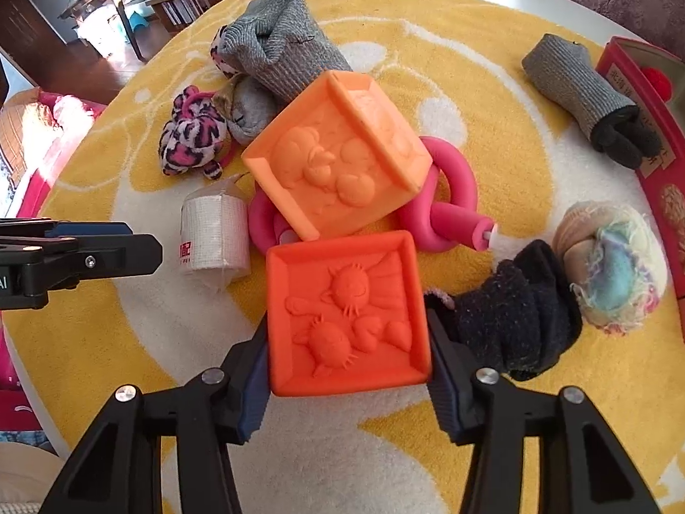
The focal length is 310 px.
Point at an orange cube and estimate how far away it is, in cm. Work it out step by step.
Location: (339, 160)
Opposite edges: (293, 100), (382, 217)
Size in pixels = sqrt((382 - 293)^2 + (217 - 100)^2) = 147 px
Real size: about 5.5 cm
Distance = focal length * real size / size in pixels = 310 * 5.5 / 147 = 11.6 cm
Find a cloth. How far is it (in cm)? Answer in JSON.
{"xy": [275, 44], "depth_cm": 12.0}
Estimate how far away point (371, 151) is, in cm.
10.6
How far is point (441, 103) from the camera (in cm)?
19.5
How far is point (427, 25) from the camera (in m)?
0.234
